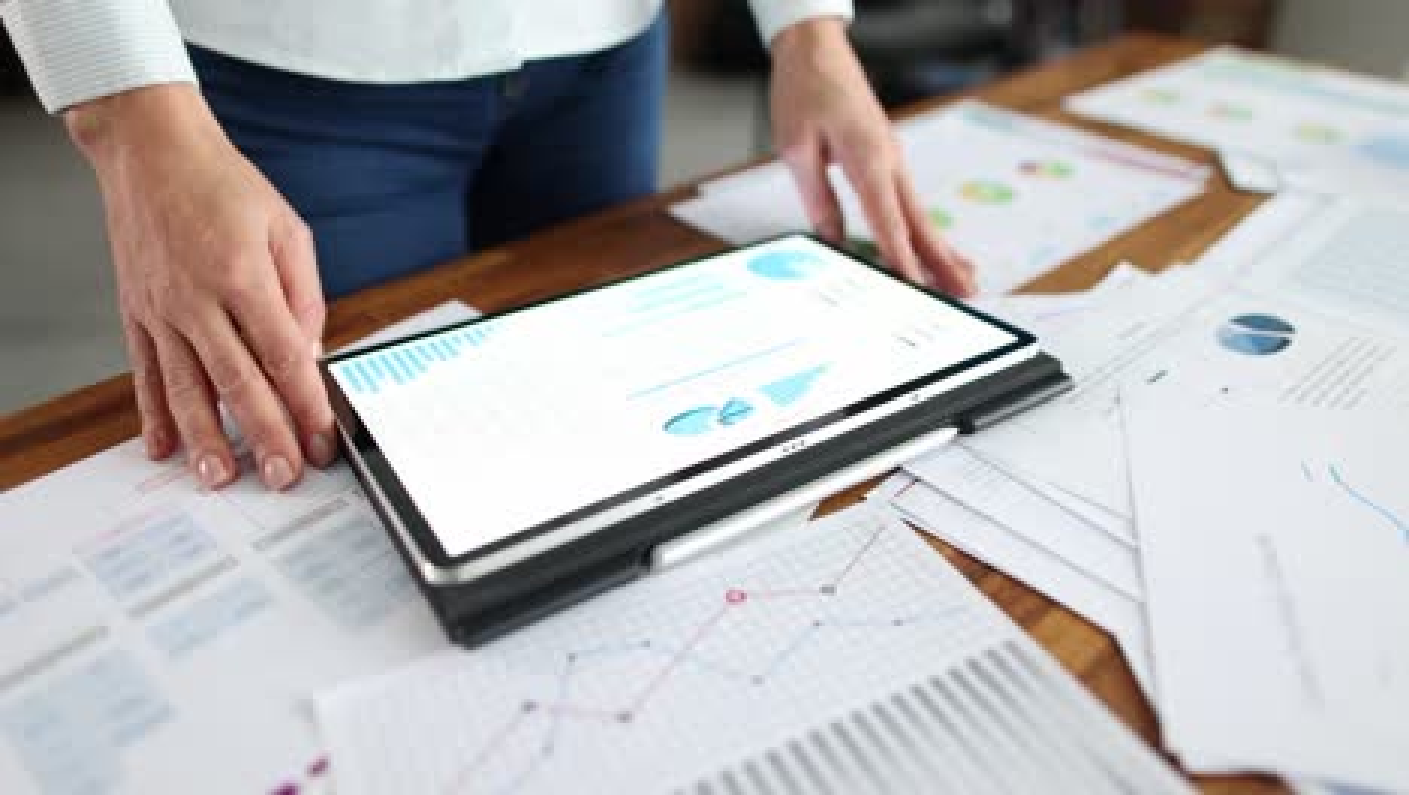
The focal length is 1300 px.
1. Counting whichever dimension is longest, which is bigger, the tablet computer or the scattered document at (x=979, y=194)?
the scattered document
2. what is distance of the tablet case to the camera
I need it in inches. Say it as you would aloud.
eighteen inches
